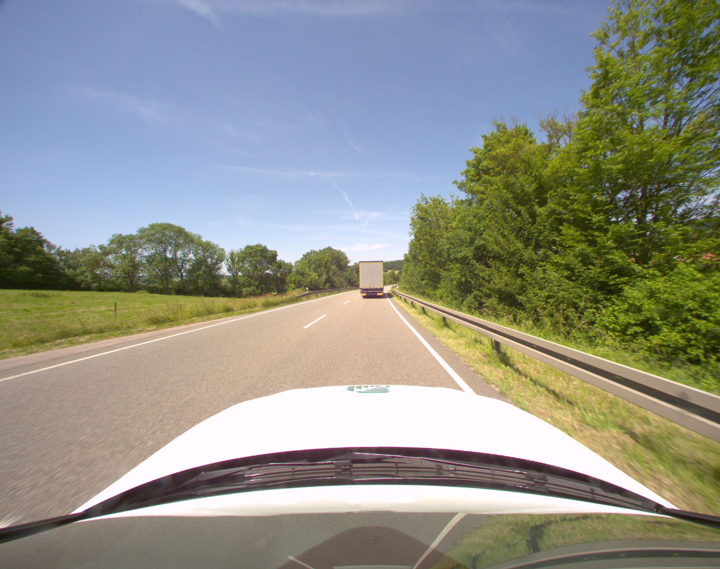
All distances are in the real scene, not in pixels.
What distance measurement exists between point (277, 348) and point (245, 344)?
112 centimetres

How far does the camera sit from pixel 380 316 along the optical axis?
12602 mm

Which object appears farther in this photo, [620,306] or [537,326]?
[537,326]

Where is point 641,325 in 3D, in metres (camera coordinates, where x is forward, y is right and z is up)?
(6.01, 6.18, -0.95)

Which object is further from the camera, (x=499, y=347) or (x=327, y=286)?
(x=327, y=286)

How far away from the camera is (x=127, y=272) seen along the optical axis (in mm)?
79173

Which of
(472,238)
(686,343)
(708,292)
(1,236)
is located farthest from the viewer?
(1,236)

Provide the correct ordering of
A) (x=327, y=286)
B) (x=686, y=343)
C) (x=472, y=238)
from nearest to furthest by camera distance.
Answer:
1. (x=686, y=343)
2. (x=472, y=238)
3. (x=327, y=286)

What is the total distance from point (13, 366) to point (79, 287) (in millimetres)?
103807

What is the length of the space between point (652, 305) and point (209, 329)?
1234cm

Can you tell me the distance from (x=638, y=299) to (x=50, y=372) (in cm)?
1185

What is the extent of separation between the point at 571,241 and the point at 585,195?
1294 mm

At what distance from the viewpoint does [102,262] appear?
72565 millimetres

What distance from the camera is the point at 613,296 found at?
22.4ft

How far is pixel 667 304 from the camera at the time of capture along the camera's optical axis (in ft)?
18.3

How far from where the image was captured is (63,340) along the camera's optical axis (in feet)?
26.2

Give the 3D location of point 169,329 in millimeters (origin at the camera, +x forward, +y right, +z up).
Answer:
(9697, -7044, -1655)

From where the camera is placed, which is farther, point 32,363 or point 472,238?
point 472,238

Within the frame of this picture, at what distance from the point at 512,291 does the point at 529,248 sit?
7.07ft

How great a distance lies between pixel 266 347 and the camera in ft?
21.8

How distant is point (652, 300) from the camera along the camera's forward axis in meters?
5.92

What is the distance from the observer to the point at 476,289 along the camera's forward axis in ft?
46.8

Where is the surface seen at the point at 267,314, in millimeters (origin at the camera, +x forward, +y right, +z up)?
(14314, -5155, -1648)
